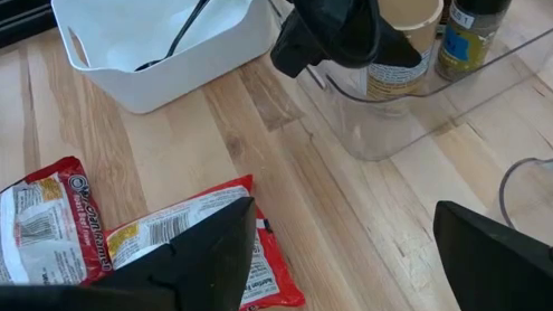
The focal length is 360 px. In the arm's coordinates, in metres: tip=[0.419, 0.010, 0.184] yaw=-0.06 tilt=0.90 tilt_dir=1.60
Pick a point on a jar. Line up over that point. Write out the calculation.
Jar: pixel (403, 27)
Where the gripper would land: (355, 305)
Offset right in the picture: about 0.045 m
Offset up in the picture: about 0.164 m
Picture right, in the arm's axes = (cos(yaw), sin(yaw)) = (cos(-0.06), sin(-0.06)) = (0.998, -0.060)
Picture up, in the arm's axes = (-sin(yaw), cos(yaw)) = (0.060, 0.998)
Move = offset right * picture right + offset up * picture up = 0.045 * (0.998, -0.060) + 0.164 * (0.060, 0.998) = (0.055, 0.161) m
Target = tip + move = (0.419, 0.010) + (0.055, 0.161) = (0.474, 0.171) m
Distance to move = sqrt(0.055^2 + 0.161^2) = 0.170 m
Lined up to begin with (within 0.02 m)? 0.170 >= 0.02, so no
